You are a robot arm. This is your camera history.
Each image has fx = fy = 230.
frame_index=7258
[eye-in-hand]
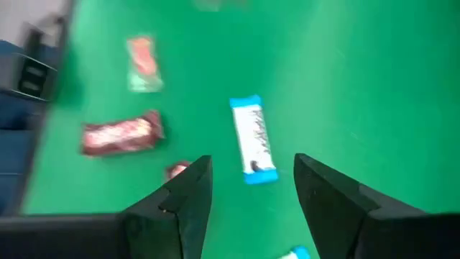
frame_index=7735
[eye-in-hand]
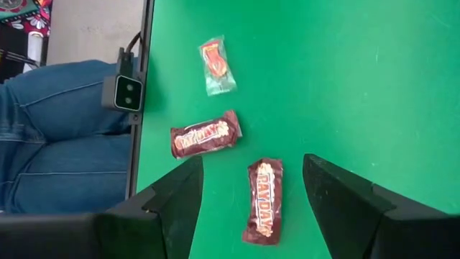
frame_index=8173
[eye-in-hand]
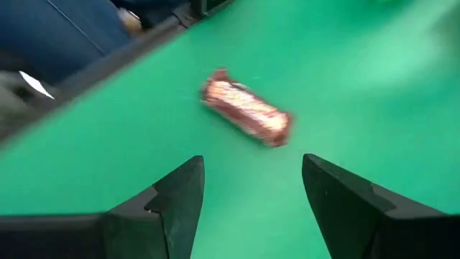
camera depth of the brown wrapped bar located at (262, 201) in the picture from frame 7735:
0.25 m
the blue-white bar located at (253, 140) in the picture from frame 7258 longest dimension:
0.10 m
